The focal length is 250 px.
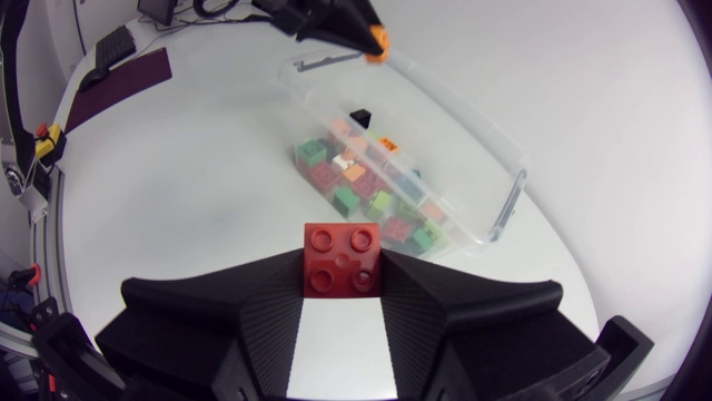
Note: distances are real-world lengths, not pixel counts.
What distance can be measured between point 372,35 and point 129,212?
405 millimetres

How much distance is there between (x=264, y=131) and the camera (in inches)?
16.77

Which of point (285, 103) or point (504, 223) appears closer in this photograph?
point (504, 223)

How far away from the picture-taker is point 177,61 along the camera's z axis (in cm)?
51.8

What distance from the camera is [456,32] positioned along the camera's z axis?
1.560 ft

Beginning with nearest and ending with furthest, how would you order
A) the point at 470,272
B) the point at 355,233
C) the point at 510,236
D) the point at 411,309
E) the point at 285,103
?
1. the point at 411,309
2. the point at 355,233
3. the point at 470,272
4. the point at 510,236
5. the point at 285,103

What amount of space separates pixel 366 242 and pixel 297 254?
0.087 feet

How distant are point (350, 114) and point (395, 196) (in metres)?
0.216

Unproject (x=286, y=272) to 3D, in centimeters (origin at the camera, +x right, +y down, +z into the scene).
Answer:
(-1.7, 2.4, 6.9)

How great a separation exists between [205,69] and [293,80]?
1.457 ft

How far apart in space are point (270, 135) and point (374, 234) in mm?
375

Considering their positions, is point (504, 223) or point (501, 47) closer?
point (504, 223)

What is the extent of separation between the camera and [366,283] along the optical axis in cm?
8.8

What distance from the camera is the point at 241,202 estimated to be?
0.340 meters

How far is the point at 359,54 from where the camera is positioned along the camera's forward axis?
1.087 feet

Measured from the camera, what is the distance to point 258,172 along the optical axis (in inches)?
14.80

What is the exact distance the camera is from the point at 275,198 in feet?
1.167

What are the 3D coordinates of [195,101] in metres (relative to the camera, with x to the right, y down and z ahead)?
(-0.314, -0.179, 0.439)

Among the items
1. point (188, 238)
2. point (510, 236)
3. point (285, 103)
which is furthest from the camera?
point (285, 103)

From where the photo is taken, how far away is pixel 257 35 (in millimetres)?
660

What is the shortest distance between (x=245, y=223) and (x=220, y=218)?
37 mm

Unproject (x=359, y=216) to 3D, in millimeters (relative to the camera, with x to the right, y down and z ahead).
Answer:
(18, 36, 317)
